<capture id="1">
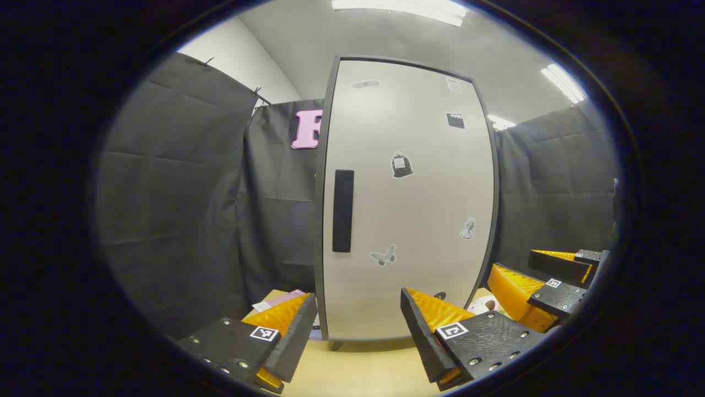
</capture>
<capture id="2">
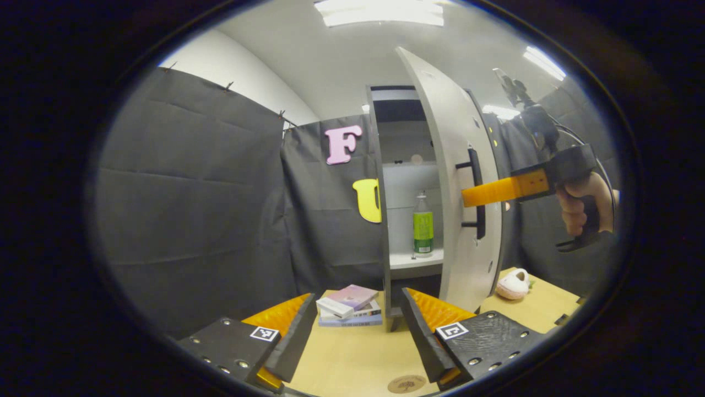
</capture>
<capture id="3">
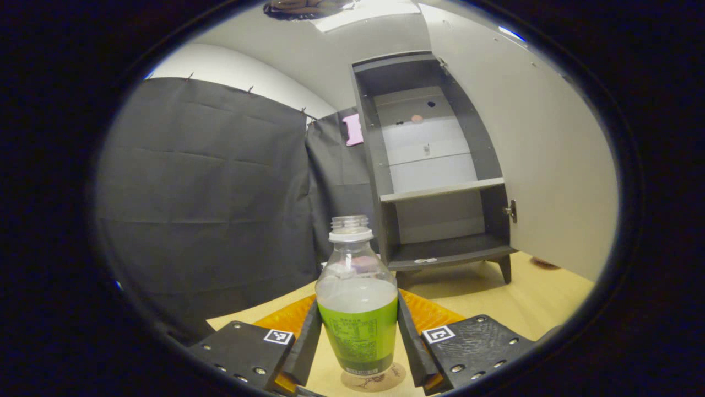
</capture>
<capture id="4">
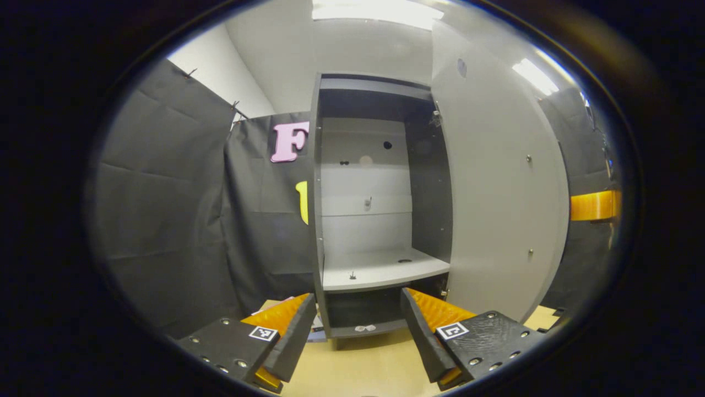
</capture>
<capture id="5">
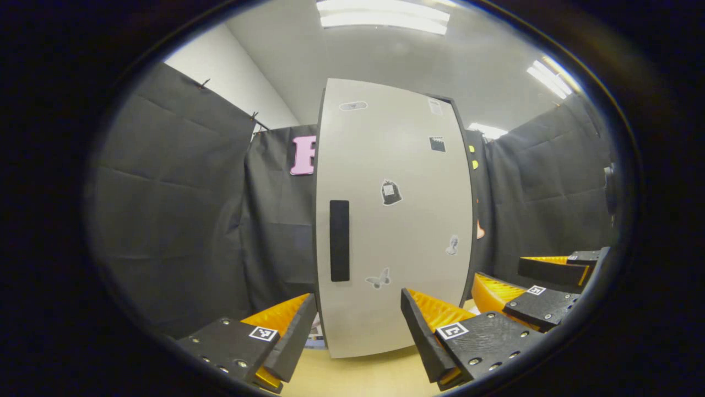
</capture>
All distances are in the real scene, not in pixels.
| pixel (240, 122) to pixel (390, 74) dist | 188 centimeters |
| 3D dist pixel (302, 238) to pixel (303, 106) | 243 centimeters |
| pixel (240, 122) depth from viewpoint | 97 centimeters |
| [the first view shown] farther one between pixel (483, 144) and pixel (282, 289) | Pixel (282, 289) |
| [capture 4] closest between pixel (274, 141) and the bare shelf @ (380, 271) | The bare shelf @ (380, 271) |
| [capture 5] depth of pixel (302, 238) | 95 centimeters |
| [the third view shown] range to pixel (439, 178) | 64 centimeters |
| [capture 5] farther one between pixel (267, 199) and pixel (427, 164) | Pixel (267, 199) |
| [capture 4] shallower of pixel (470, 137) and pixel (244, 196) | Pixel (470, 137) |
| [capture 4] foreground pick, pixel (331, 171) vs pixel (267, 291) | Pixel (331, 171) |
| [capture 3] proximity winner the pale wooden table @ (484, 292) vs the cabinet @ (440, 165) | The pale wooden table |
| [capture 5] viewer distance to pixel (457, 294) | 34 centimeters |
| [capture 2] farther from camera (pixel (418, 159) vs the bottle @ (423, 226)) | Pixel (418, 159) |
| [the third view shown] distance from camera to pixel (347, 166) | 118 centimeters |
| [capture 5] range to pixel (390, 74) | 166 centimeters |
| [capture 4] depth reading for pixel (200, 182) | 70 centimeters |
